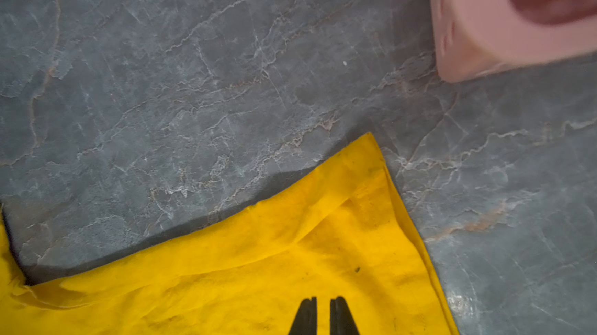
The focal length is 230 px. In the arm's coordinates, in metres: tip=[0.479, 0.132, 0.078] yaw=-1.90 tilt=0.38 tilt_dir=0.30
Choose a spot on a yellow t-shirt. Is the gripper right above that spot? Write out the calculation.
Yellow t-shirt: pixel (184, 313)
Where the gripper would land: (346, 244)
Gap right in the image: about -0.141 m
Gap up in the image: about -0.078 m
Image right, in the arm's axes = (cos(yaw), sin(yaw)) = (cos(-1.90), sin(-1.90)) = (-0.323, -0.946)
Image up, in the arm's axes = (-sin(yaw), cos(yaw)) = (0.946, -0.323)
Move = gap right * image right + gap up * image up = -0.141 * (-0.323, -0.946) + (-0.078) * (0.946, -0.323) = (-0.028, 0.159) m
New position = tip + move = (0.479, 0.132) + (-0.028, 0.159) = (0.451, 0.291) m
Length of the move = sqrt((-0.028)^2 + 0.159^2) = 0.161 m
Lined up (within 0.02 m)? 0.161 >= 0.02, so no
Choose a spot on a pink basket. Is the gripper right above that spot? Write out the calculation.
Pink basket: pixel (511, 20)
Where the gripper would land: (346, 244)
Gap right in the image: about 0.047 m
Gap up in the image: about 0.089 m
Image right, in the arm's axes = (cos(yaw), sin(yaw)) = (cos(-1.90), sin(-1.90)) = (-0.323, -0.946)
Image up, in the arm's axes = (-sin(yaw), cos(yaw)) = (0.946, -0.323)
Move = gap right * image right + gap up * image up = 0.047 * (-0.323, -0.946) + 0.089 * (0.946, -0.323) = (0.069, -0.073) m
New position = tip + move = (0.479, 0.132) + (0.069, -0.073) = (0.548, 0.059) m
Length of the move = sqrt(0.069^2 + (-0.073)^2) = 0.100 m
Lined up (within 0.02 m)? 0.100 >= 0.02, so no
